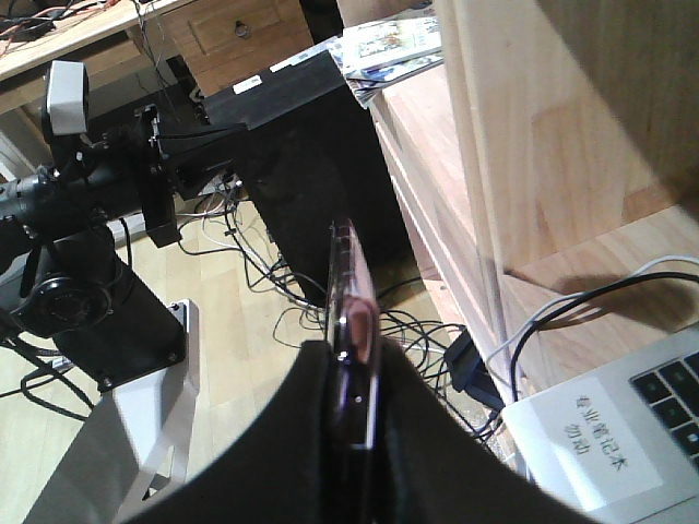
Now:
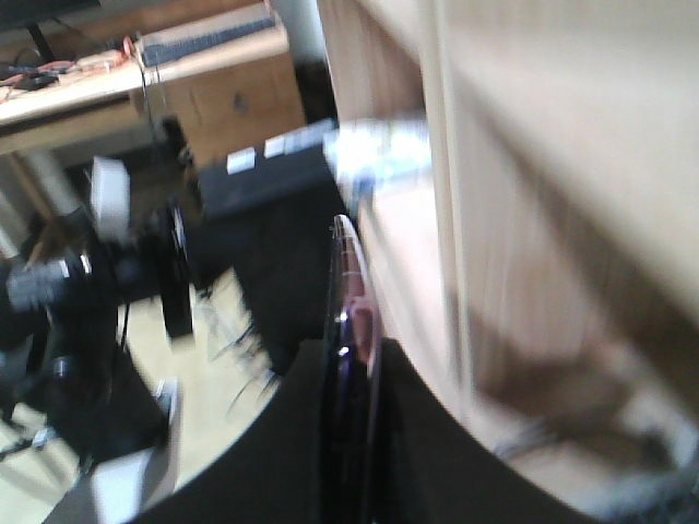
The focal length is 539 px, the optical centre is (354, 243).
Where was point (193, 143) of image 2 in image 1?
[200, 79]
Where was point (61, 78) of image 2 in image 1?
[57, 24]
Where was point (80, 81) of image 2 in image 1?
[76, 25]
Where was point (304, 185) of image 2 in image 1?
[314, 102]
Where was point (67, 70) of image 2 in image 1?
[61, 15]
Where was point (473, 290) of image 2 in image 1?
[493, 145]
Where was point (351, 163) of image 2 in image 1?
[357, 60]
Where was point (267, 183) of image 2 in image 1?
[275, 106]
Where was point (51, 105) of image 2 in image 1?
[51, 51]
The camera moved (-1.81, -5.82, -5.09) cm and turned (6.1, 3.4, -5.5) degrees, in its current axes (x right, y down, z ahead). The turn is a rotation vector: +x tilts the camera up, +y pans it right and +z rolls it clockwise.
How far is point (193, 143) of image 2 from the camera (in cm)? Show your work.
Same point in image 1: (200, 79)
Lens distortion: small
Without the rotation = (200, 79) rotated by (-6.1, -3.4, 5.5) degrees = (183, 122)
Shift in y = 122 - 143 = -21 px
Pixels from centre = 122 - 243 = -121 px
Depth = (focal length * move down - pixels from centre * move ahead) / shift = (539 * (-5.82) - (-121) * (-5.09)) / (-21) = (-3136.98 - 615.89) / (-21) = -3752.87 / (-21) = 178.7 cm
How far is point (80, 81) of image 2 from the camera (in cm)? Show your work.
Same point in image 1: (76, 25)
Lens distortion: small
Without the rotation = (76, 25) rotated by (-6.1, -3.4, 5.5) degrees = (66, 57)
Shift in y = 57 - 81 = -24 px
Pixels from centre = 57 - 243 = -186 px
Depth = (focal length * move down - pixels from centre * move ahead) / shift = (539 * (-5.82) - (-186) * (-5.09)) / (-24) = (-3136.98 - 946.74) / (-24) = -4083.72 / (-24) = 170.2 cm
